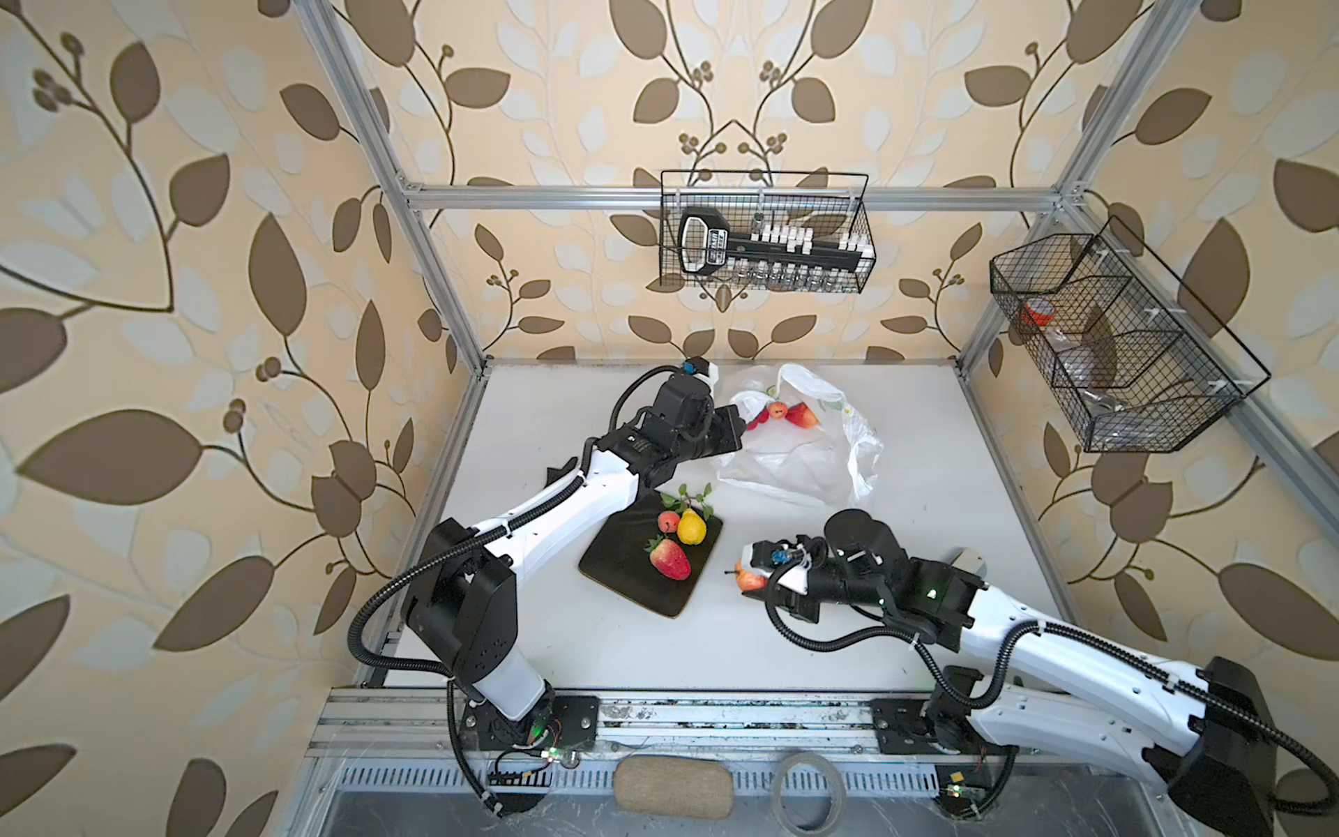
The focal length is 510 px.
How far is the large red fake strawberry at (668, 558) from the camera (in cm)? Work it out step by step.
Actual span ≈ 9.4 cm
Opposite edges: (648, 538), (688, 578)
Span in the image = √((688 − 648)² + (578 − 538)²) = 57 px
Depth = focal length × actual span ÷ span in the image = 510 × 9.4 ÷ 57 = 84.1 cm
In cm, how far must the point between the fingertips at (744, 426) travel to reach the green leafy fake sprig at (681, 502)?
22.6
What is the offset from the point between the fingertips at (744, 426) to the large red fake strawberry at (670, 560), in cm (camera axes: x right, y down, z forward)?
-12.0, 22.7, 4.3
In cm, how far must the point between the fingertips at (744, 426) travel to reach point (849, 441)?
16.3
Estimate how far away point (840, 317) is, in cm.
117.0
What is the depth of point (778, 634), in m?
0.51
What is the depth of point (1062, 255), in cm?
95.4
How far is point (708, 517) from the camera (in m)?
0.95
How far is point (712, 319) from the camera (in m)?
1.17
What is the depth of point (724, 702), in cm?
78.1
